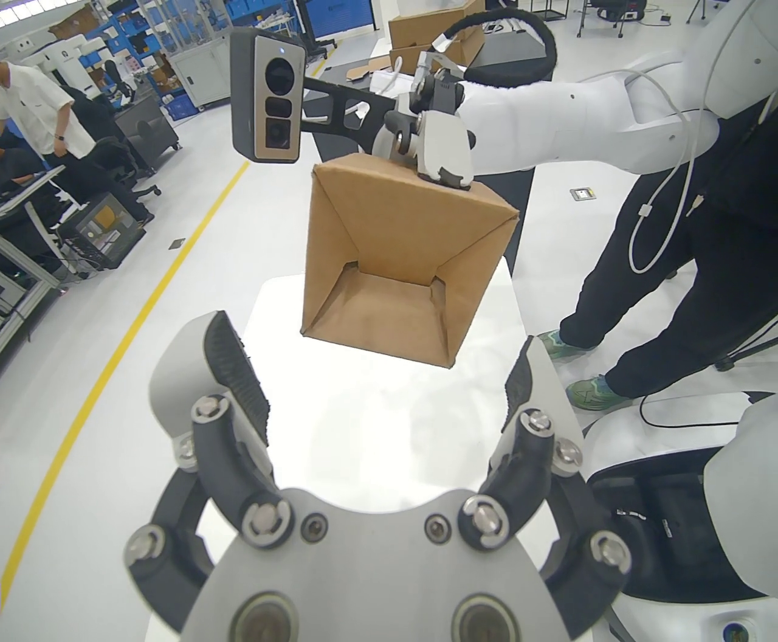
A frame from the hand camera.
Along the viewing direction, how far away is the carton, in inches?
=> Estimated at 5.3 inches.
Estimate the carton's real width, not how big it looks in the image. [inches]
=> Around 3.1 inches across.
